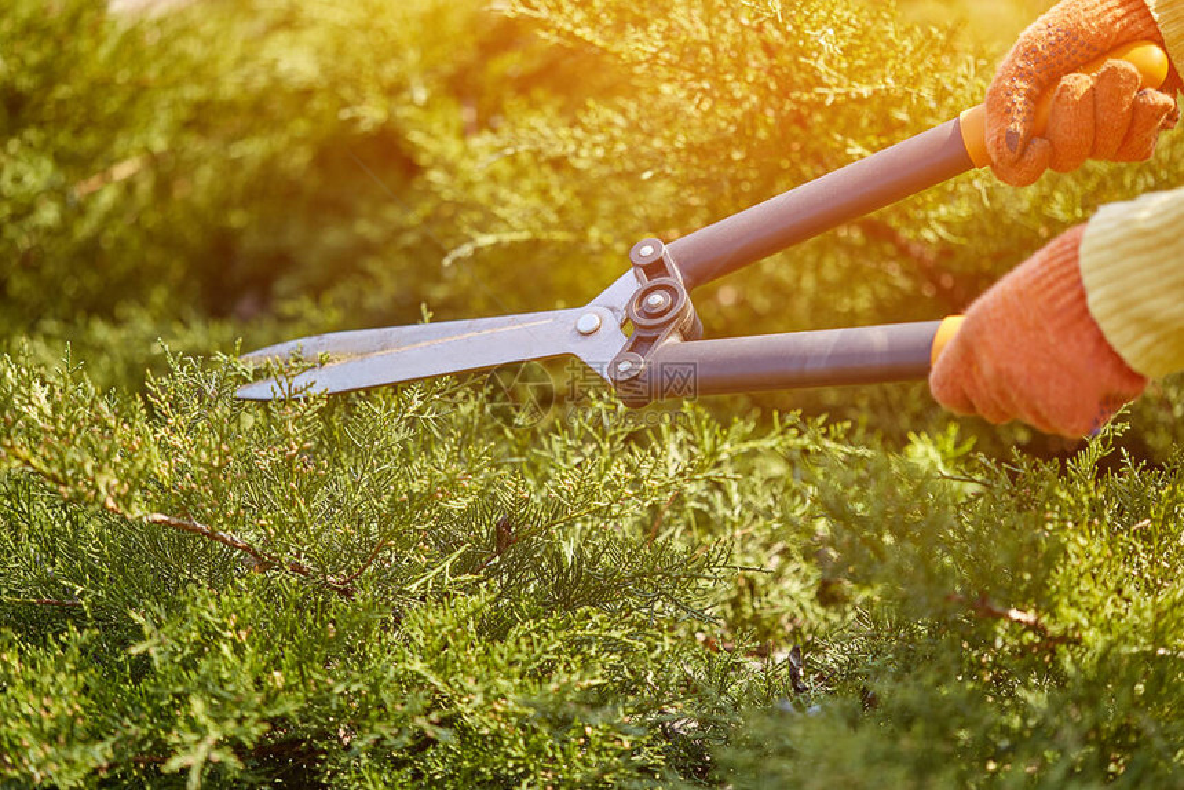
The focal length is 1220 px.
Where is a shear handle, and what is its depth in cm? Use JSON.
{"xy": [861, 186], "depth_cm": 74.9}
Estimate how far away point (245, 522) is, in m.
0.727
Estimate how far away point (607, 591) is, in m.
0.776
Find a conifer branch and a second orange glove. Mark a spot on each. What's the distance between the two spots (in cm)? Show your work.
Conifer branch: pixel (245, 549), depth ~ 69.8 cm
Second orange glove: pixel (1037, 353), depth ~ 61.4 cm
Gap across the image ~ 43.6 cm
Depth gap = 69.8 - 61.4 = 8.4 cm
Total distance = sqrt(gap across the image**2 + depth gap**2) = sqrt(43.6**2 + 8.4**2) = 44.4 cm
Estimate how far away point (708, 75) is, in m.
0.965
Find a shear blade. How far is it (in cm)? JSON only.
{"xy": [435, 350], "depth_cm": 78.4}
